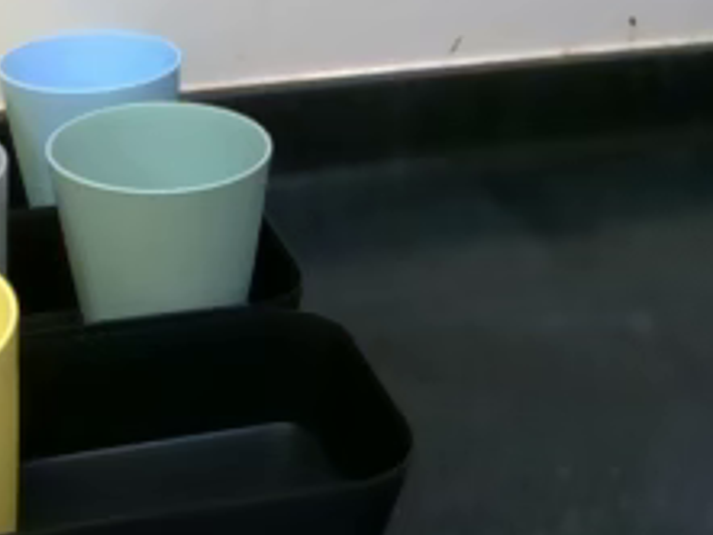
Tell me the distance from the camera to pixel (675,398). No need to be exact. Reply in plain English.
It's roughly 0.39 m from the lens.
Tell me the distance from the camera to pixel (572,330). No need to be exact. Reply in plain English.
It's roughly 0.42 m from the lens.
Tell me the distance from the camera to pixel (166,314). No need to be exact. Reply in plain English.
It's roughly 0.33 m from the lens.
Tell me the distance from the camera to pixel (298,53). No need to be exact. Reply in plain English.
It's roughly 0.50 m from the lens.
Tell me the distance from the camera to pixel (598,497). No need to be exact. Reply in plain English.
It's roughly 0.34 m from the lens.
Tell me the distance from the camera to pixel (259,169). No need to be exact. Reply in plain English.
It's roughly 0.33 m from the lens.
How far apart are pixel (298,53) and pixel (166,314) in real space, point to point? No need to be exact. Reply in plain English.
It comes to 0.22 m.
Find the depth of pixel (711,40). No need to be exact. Reply in plain English.
Roughly 0.59 m from the viewpoint.
